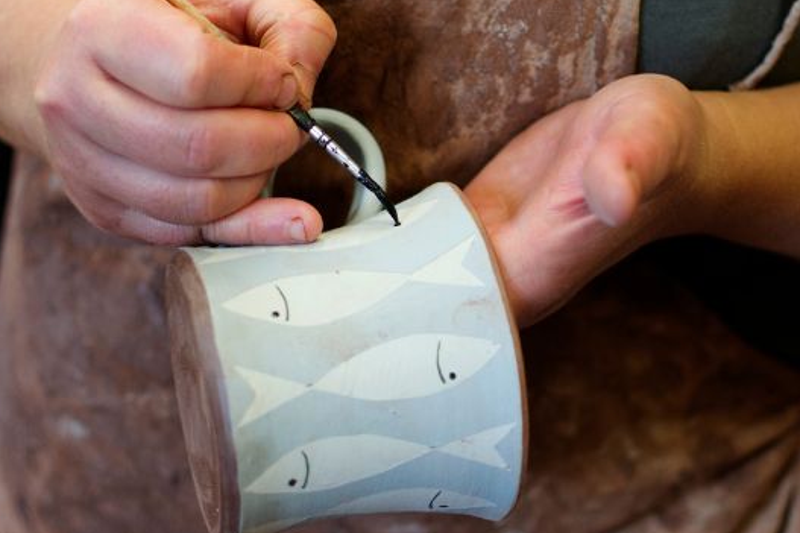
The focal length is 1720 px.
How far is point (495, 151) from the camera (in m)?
0.555
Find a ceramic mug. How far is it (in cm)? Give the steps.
Position in the image: (348, 368)
Edges: (187, 447), (503, 295)
Size in the image = sqrt((503 - 187)^2 + (447 - 295)^2) = 351 px
Real size: about 9.9 cm
Distance from the camera = focal length * real size / size in the image = 1720 * 9.9 / 351 = 48.5 cm
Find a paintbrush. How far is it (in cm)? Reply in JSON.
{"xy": [185, 6], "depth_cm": 48.0}
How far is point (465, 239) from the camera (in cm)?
49.4
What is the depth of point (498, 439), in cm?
49.5
